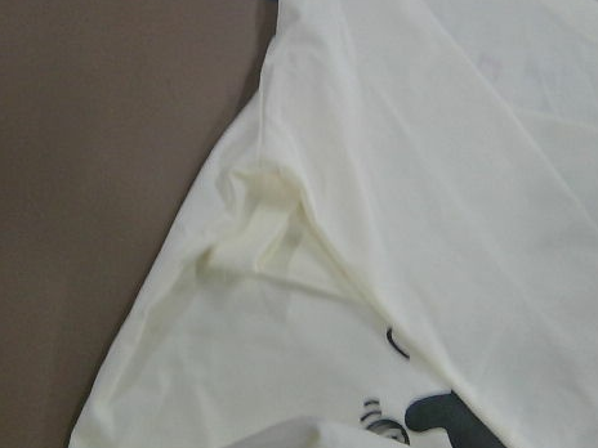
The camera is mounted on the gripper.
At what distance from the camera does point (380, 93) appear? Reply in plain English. Looks like 35.1 centimeters.
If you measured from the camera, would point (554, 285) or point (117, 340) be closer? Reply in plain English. Point (117, 340) is nearer the lens.
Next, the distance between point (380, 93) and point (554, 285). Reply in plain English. They're about 15.5 centimeters apart.
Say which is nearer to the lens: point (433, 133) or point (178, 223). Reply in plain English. Point (178, 223) sits closer.
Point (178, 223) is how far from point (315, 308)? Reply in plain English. The distance is about 8.6 centimeters.
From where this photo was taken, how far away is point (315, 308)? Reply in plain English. The depth is 32.6 centimeters.
